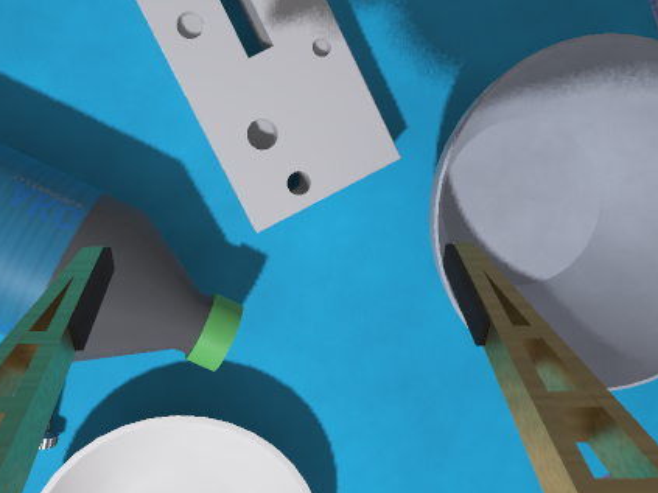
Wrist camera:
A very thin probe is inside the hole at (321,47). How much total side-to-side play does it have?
0.8 centimeters
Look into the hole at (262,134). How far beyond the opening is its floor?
1.5 centimeters
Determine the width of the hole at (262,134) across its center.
1.3 centimeters
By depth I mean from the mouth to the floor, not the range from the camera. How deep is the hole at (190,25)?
0.7 centimeters
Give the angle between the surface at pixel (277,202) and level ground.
0°
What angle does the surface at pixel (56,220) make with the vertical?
51°
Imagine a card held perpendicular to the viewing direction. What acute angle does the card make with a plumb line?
75°
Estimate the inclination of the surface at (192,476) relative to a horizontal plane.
0°
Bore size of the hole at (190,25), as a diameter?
1.1 centimeters
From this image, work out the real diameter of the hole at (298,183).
1.0 centimeters
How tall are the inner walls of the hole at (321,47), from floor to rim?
0.7 centimeters
